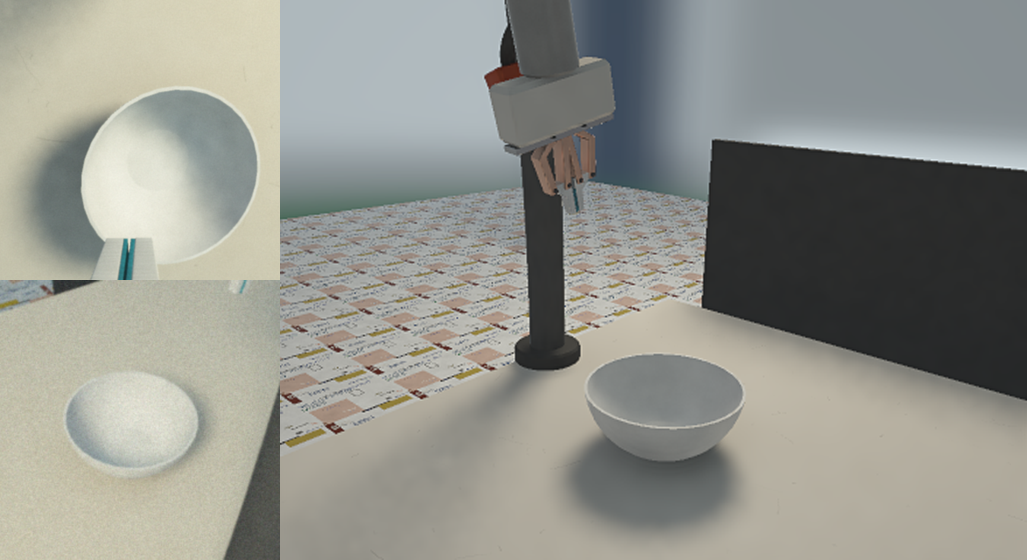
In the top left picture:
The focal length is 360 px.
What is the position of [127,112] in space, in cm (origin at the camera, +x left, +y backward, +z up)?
(1.2, -33.2, 2.6)

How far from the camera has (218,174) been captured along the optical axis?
1.246 feet

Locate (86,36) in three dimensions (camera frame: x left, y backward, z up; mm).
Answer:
(51, -339, 97)

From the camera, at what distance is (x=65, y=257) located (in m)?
0.388

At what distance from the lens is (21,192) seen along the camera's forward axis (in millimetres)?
361

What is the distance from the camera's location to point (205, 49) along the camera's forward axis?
36.8 cm

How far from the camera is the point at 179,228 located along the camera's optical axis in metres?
0.375

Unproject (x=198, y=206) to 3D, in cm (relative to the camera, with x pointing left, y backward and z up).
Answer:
(-6.3, -38.4, -7.2)

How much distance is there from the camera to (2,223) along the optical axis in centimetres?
36.4

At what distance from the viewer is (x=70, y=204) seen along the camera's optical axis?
37.5 centimetres

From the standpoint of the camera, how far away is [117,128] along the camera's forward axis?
0.345 metres

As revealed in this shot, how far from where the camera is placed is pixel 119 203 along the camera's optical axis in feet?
1.206
